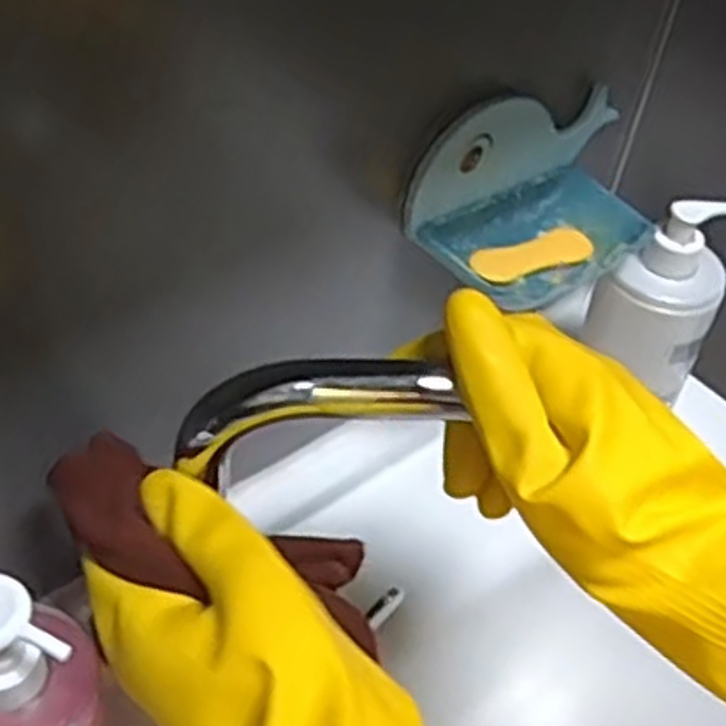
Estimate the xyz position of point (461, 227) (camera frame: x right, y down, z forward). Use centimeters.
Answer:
(5.5, -7.6, 55.5)

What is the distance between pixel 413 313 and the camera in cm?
55.5

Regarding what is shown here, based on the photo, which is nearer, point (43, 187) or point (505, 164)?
point (43, 187)

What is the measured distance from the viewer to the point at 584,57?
0.79 metres

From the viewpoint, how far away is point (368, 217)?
55.8cm

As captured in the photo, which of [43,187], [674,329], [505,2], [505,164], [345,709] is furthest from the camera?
[505,2]

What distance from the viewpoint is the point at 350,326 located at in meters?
0.55

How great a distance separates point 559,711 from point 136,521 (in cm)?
37.6

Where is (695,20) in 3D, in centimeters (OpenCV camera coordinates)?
(34.9, -36.0, 104.6)

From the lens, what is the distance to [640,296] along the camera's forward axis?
0.58 meters

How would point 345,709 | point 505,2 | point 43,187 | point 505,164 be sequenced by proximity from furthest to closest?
point 505,2
point 505,164
point 43,187
point 345,709

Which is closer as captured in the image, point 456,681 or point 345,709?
point 345,709

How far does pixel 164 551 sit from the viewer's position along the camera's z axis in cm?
38.1

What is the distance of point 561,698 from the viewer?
0.65 m

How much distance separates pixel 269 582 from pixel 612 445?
12.7 cm

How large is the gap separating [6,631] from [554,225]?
1.237 feet

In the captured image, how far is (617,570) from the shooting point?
0.34 meters

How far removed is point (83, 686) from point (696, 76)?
0.94 metres

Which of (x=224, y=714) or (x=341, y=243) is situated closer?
(x=224, y=714)

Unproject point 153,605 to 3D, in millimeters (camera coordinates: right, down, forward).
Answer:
(-77, 89, 367)

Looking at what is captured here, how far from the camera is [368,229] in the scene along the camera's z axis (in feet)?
1.82

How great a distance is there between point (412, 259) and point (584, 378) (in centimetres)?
22.0

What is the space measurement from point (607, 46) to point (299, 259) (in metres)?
0.38
